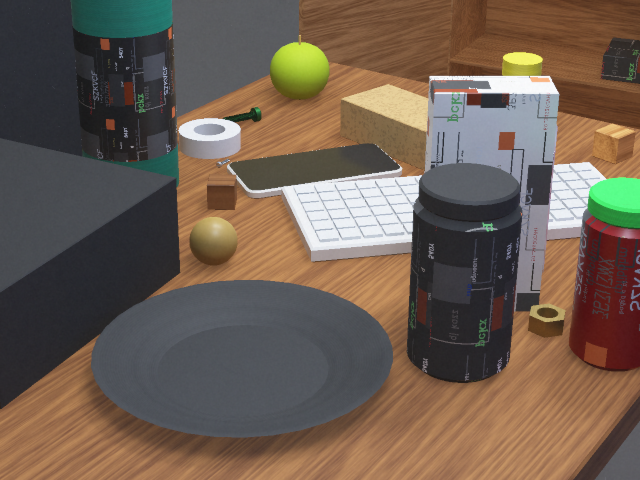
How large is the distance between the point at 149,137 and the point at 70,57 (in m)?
0.55

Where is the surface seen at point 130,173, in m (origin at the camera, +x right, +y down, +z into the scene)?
(-0.150, -0.052, 1.021)

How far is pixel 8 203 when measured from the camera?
96.8 cm

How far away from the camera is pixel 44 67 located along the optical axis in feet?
5.33

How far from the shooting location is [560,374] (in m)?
0.92

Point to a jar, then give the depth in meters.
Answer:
(463, 271), 0.864 meters

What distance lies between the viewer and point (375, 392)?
2.836 feet

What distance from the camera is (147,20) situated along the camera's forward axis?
1110mm

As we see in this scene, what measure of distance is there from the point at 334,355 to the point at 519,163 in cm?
19.5

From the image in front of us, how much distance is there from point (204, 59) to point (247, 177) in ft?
9.51

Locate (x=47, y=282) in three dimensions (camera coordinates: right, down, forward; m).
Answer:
(-0.188, 0.029, 0.890)

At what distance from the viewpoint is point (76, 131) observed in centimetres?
170.5

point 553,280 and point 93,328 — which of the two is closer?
point 93,328

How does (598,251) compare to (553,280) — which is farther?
(553,280)

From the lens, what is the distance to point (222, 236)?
3.428ft

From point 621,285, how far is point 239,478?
29.4cm

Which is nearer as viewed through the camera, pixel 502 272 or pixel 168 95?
pixel 502 272

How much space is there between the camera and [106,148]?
3.791 ft
